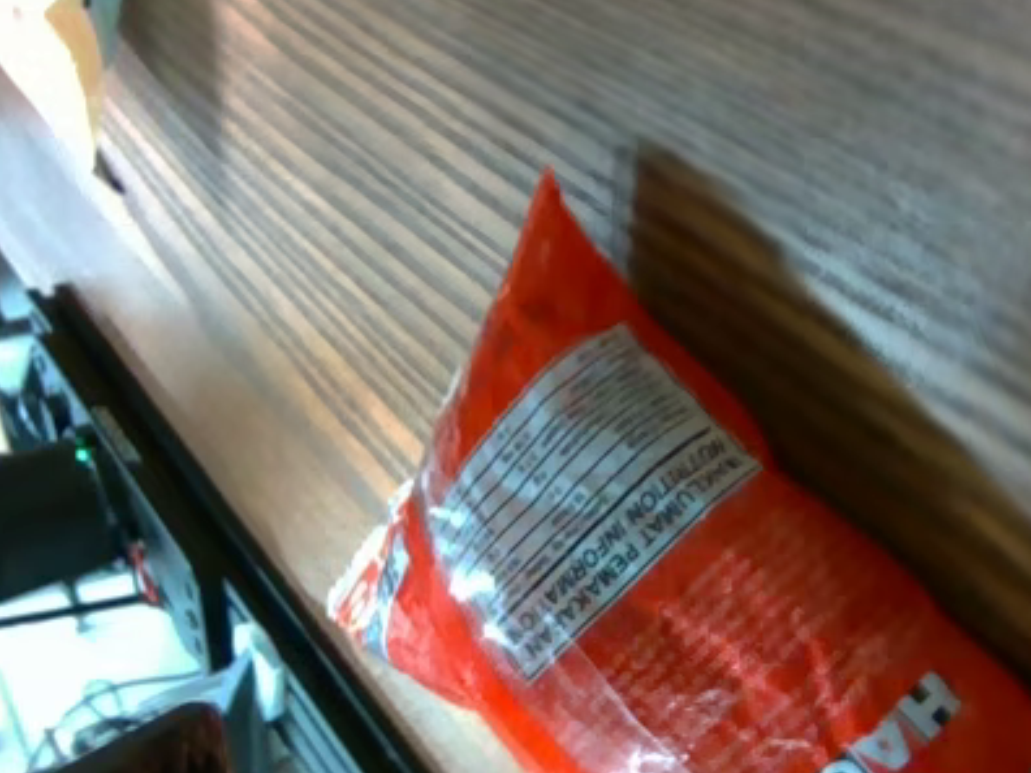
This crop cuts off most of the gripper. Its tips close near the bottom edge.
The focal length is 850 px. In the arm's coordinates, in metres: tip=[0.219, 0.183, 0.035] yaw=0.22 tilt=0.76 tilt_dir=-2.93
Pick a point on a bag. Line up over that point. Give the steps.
Bag: at (665, 623)
Spot straight below the gripper: (724, 675)
Error right in the image ≈ -0.009 m
Error up in the image ≈ 0.004 m
Image right, in the arm's axes = (cos(yaw), sin(yaw)) = (cos(0.22), sin(0.22)) = (0.976, 0.218)
Image up, in the arm's axes = (-sin(yaw), cos(yaw)) = (-0.218, 0.976)
Move = error right × image right + error up × image up = -0.009 × (0.976, 0.218) + 0.004 × (-0.218, 0.976) = (-0.010, 0.002) m
Goal = tip + move = (0.219, 0.183) + (-0.010, 0.002) = (0.209, 0.185) m
Distance to move = √((-0.010)² + 0.002²) = 0.010 m
Lined up to begin with (within 0.02 m)? 0.010 < 0.02, so yes
